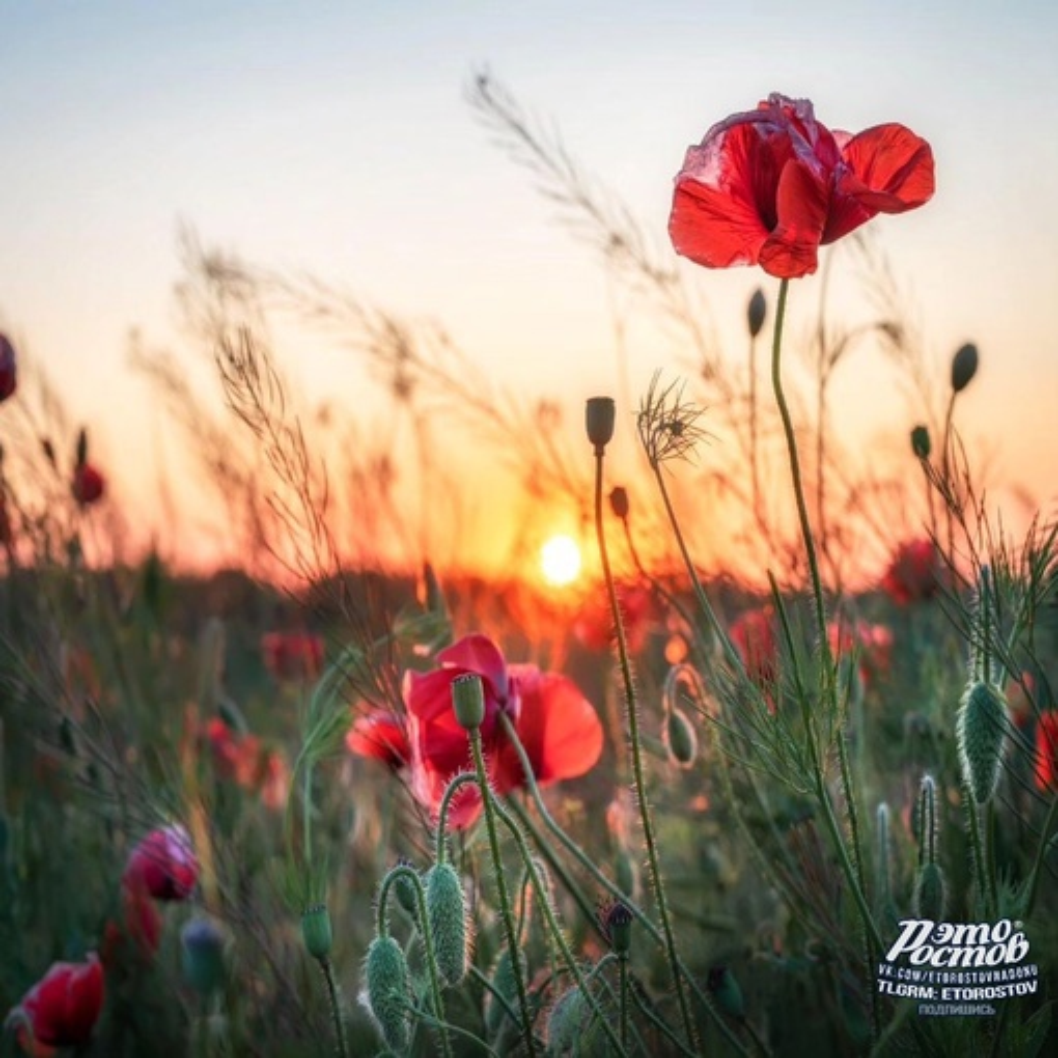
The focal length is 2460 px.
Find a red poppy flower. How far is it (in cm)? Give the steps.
Position in the image: (791, 187)
Endpoints: (673, 212), (932, 156)
Size in the image = √((932 - 673)² + (212 - 156)²) = 265 px
Actual size ≈ 6.2 cm
Distance from the camera = focal length × actual size / size in the image = 2460 × 6.2 / 265 = 57.6 cm
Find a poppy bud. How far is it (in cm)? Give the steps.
Position in the image: (982, 739)
Endpoints: (980, 803), (982, 681)
Size in the image = √((982 - 980)² + (803 - 681)²) = 122 px
Actual size ≈ 2.7 cm
Distance from the camera = focal length × actual size / size in the image = 2460 × 2.7 / 122 = 54.4 cm
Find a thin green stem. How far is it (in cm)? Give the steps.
Position in the image: (637, 758)
Endpoints: (596, 451), (691, 1044)
Size in the image = √((691 - 596)² + (1044 - 451)²) = 601 px
Actual size ≈ 13.7 cm
Distance from the camera = focal length × actual size / size in the image = 2460 × 13.7 / 601 = 56.1 cm
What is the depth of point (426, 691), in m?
0.60
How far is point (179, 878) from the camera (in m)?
0.72
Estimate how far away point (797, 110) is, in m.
0.57
